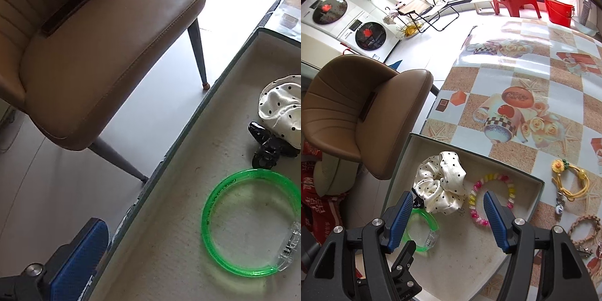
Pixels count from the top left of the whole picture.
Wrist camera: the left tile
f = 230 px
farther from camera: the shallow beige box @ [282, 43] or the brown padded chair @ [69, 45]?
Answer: The brown padded chair.
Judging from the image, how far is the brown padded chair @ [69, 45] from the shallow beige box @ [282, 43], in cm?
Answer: About 47.4 centimeters.
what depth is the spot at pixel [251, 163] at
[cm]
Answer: About 16.7 centimeters.
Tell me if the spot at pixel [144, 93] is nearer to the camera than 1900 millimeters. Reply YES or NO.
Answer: YES.
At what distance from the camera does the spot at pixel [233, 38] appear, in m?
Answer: About 0.915 meters.
